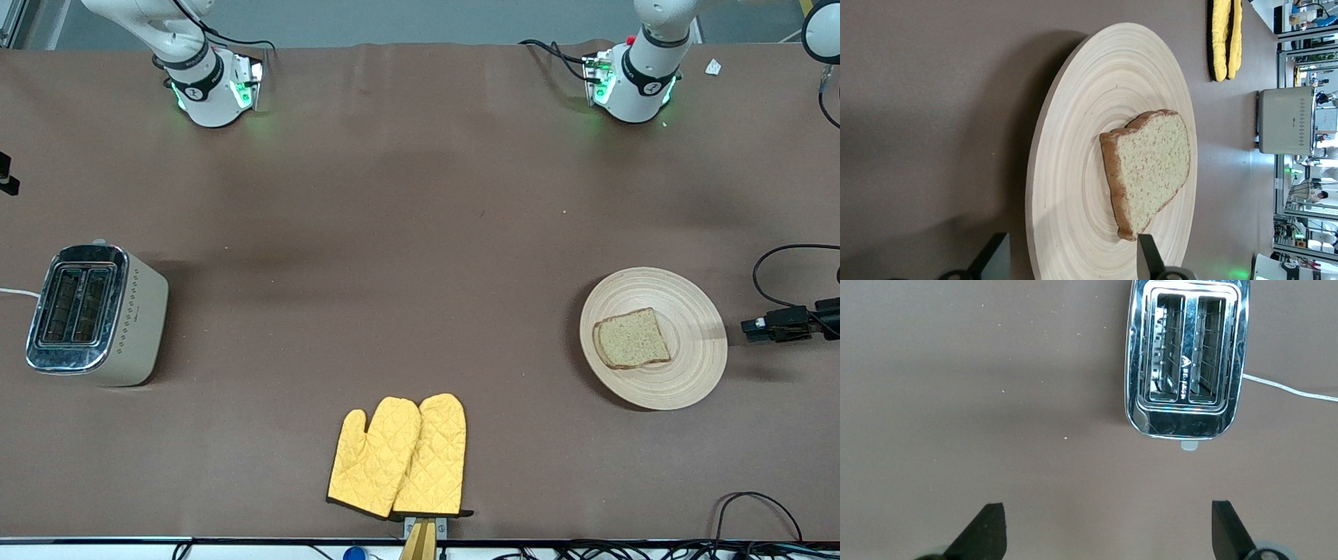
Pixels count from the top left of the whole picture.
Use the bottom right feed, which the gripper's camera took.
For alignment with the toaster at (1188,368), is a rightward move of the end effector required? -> yes
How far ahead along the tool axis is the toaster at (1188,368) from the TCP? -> 0.299 meters
